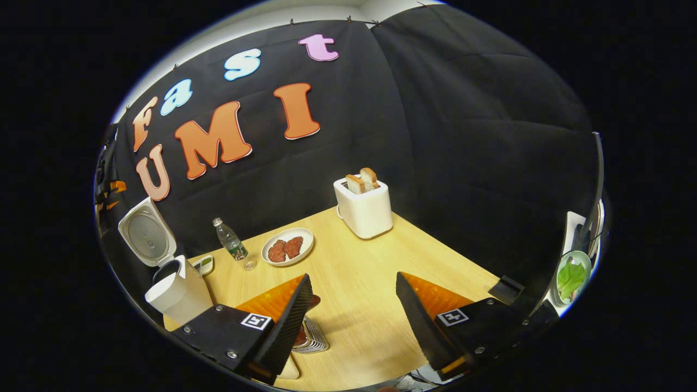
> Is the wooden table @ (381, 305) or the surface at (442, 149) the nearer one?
the wooden table @ (381, 305)
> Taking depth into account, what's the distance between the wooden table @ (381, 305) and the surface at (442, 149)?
73.6 cm
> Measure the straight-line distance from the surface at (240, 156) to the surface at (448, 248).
84.3 cm
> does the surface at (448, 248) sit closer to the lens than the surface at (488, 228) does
yes
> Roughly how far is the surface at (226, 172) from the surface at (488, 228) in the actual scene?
119.0 cm
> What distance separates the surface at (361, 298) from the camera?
32.3 cm
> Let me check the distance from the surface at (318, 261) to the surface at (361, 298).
19.6 cm
